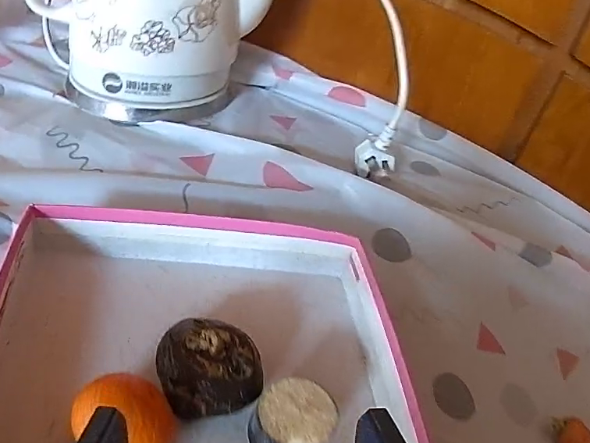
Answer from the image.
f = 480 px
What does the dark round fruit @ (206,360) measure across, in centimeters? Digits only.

4.4

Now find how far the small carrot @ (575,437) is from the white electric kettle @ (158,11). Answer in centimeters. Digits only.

39.9

